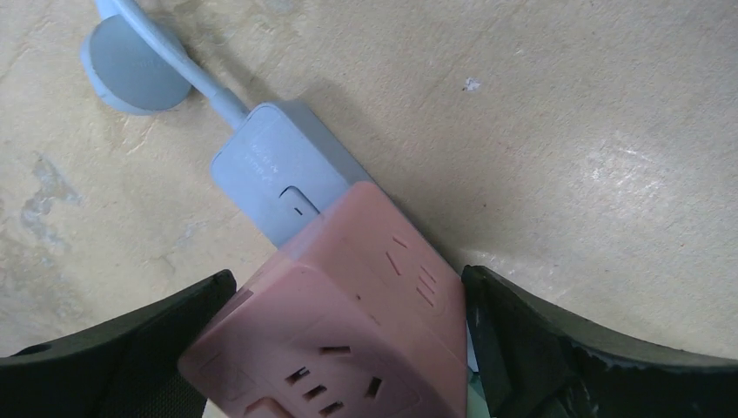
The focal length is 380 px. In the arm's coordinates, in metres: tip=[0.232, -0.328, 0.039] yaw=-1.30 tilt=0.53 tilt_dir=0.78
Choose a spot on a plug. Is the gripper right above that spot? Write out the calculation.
Plug: at (285, 169)
Where the gripper would land: (354, 273)
Gap right in the picture ≈ -0.025 m
Gap up in the picture ≈ 0.041 m
Picture right, in the arm's axes = (cos(yaw), sin(yaw)) = (cos(-1.30), sin(-1.30)) = (0.267, -0.964)
Picture up, in the arm's axes = (-sin(yaw), cos(yaw)) = (0.964, 0.267)
Move = gap right × picture right + gap up × picture up = -0.025 × (0.267, -0.964) + 0.041 × (0.964, 0.267) = (0.033, 0.035) m
Target = tip + move = (0.232, -0.328) + (0.033, 0.035) = (0.265, -0.293) m
Distance to move = √(0.033² + 0.035²) = 0.048 m
Lined up (within 0.02 m)? 0.048 ≥ 0.02, so no
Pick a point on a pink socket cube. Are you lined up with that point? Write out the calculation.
Pink socket cube: at (334, 343)
Where the gripper would land: (354, 273)
Gap right in the picture ≈ 0.014 m (measured in the arm's xy plane; from this camera angle, the point appears left of the landing spot)
Gap up in the picture ≈ 0.018 m (measured in the arm's xy plane; from this camera angle, the point appears below the landing spot)
Picture right, in the arm's axes = (cos(yaw), sin(yaw)) = (cos(-1.30), sin(-1.30)) = (0.267, -0.964)
Picture up, in the arm's axes = (-sin(yaw), cos(yaw)) = (0.964, 0.267)
Move = gap right × picture right + gap up × picture up = 0.014 × (0.267, -0.964) + 0.018 × (0.964, 0.267) = (0.021, -0.009) m
Target = tip + move = (0.232, -0.328) + (0.021, -0.009) = (0.253, -0.337) m
Distance to move = √(0.021² + (-0.009)²) = 0.023 m
Lined up (within 0.02 m)? 0.023 ≥ 0.02, so no
